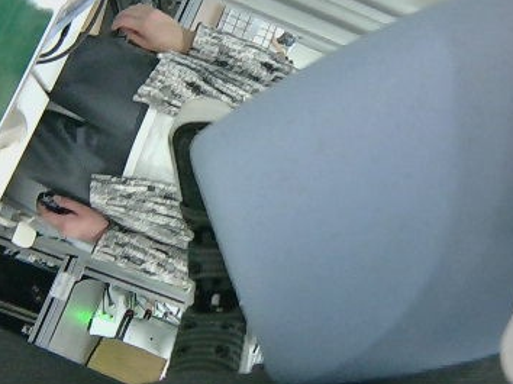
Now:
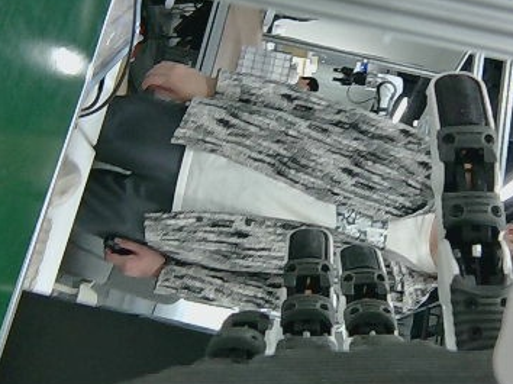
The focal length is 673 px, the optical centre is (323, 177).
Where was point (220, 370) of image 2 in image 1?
on the gripper
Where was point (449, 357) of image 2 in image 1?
on the gripper
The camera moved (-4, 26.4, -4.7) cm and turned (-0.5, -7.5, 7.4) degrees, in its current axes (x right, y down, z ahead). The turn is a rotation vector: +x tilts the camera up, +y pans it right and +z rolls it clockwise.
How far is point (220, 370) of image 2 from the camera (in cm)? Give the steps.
In image 1: it moves with the camera, so can't triangulate
Depth by eye ≈ 9.3 cm
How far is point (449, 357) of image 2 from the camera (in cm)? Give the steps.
In image 1: it moves with the camera, so can't triangulate
Depth by eye ≈ 9.8 cm
